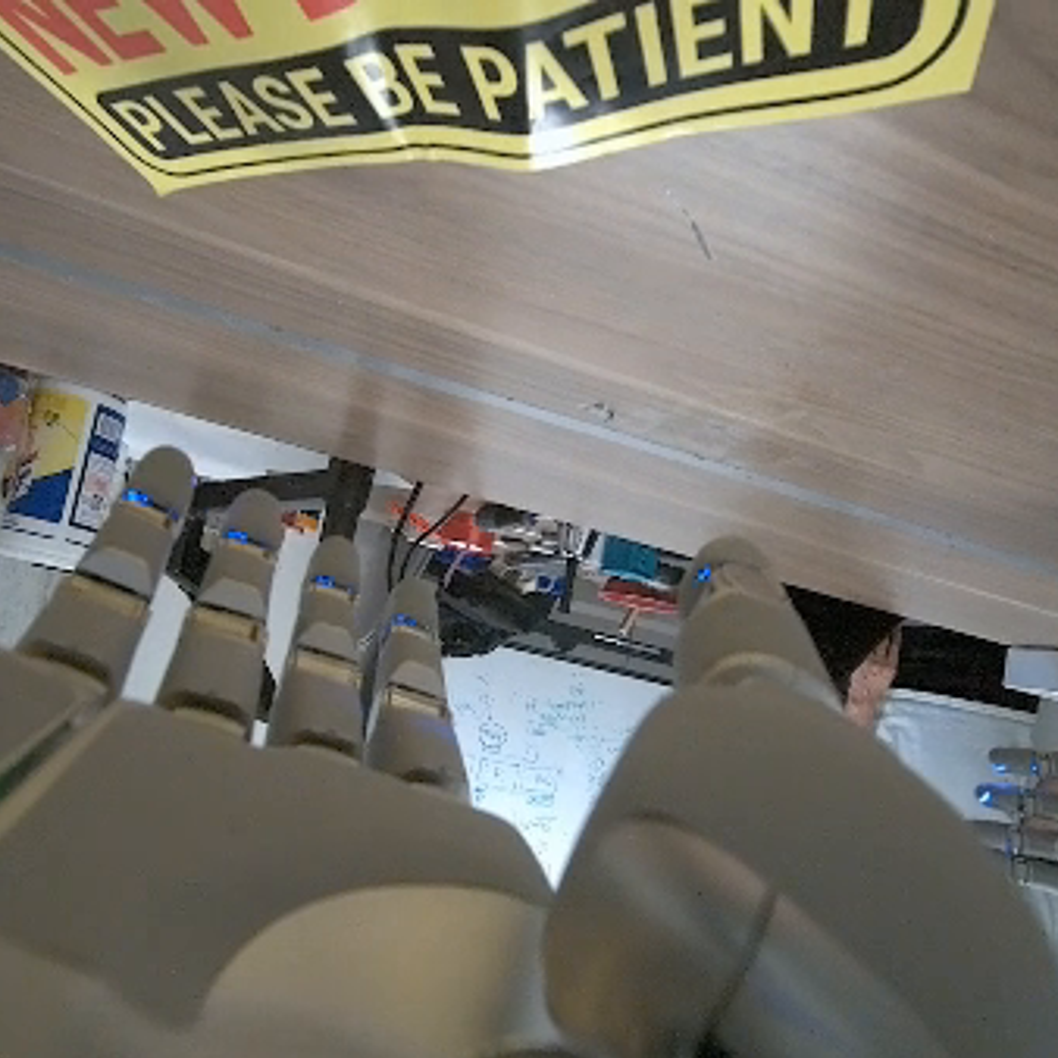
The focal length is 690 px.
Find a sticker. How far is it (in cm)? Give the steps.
Position in the image: (233, 89)
Endpoints: (57, 97), (940, 97)
Size in the image = 940 - 57 = 883 px
True size: about 26.1 cm
Depth = focal length * true size / size in the image = 690 * 26.1 / 883 = 20.4 cm
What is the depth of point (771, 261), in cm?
23.6
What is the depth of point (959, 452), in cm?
34.8
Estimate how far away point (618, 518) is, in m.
0.650
